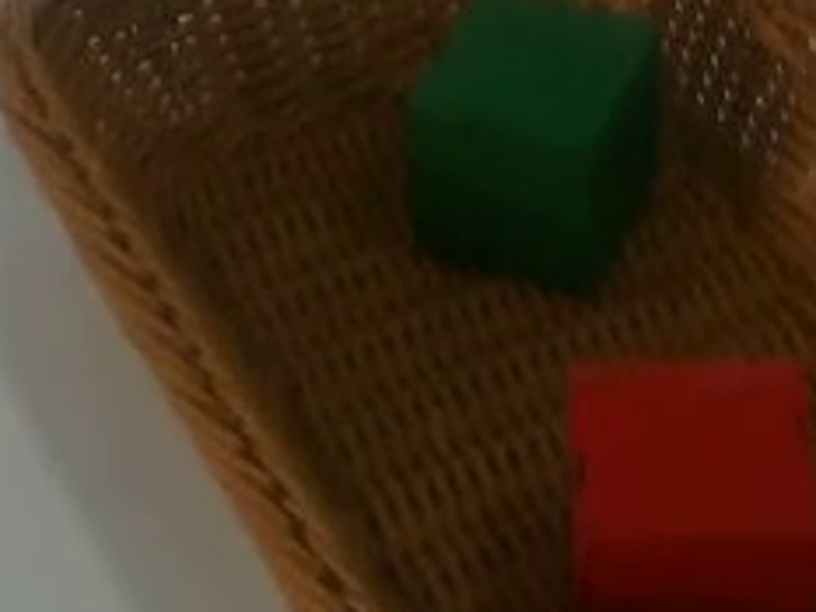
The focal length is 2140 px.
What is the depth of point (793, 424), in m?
0.438
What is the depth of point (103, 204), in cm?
48.9
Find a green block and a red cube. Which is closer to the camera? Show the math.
Green block: pixel (537, 103), depth ≈ 50.7 cm
Red cube: pixel (691, 452), depth ≈ 43.5 cm
Comparison: 43.5 < 50.7
Answer: red cube
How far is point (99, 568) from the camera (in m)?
0.502
